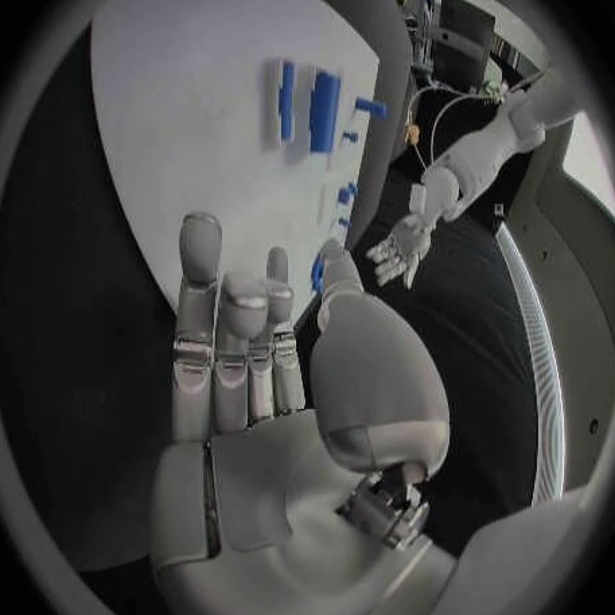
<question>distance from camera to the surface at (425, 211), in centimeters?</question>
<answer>34.4 cm</answer>
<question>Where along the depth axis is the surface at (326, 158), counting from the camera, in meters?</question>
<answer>0.204 m</answer>
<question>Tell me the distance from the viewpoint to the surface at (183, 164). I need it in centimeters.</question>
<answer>7.8 cm</answer>
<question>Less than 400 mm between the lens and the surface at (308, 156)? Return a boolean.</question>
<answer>true</answer>
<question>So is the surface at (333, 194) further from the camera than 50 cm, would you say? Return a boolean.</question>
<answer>false</answer>
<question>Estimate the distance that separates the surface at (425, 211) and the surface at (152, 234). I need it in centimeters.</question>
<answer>47.2 cm</answer>
